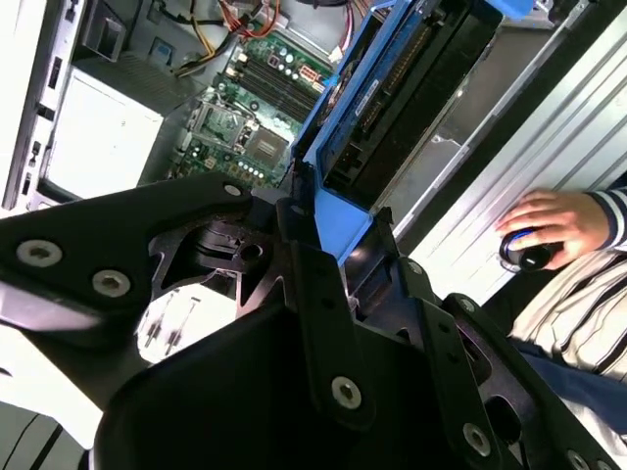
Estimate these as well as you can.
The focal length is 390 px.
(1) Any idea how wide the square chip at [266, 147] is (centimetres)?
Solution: Maybe 4.3 centimetres.
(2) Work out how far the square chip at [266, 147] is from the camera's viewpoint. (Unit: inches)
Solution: Its depth is about 19.1 inches.
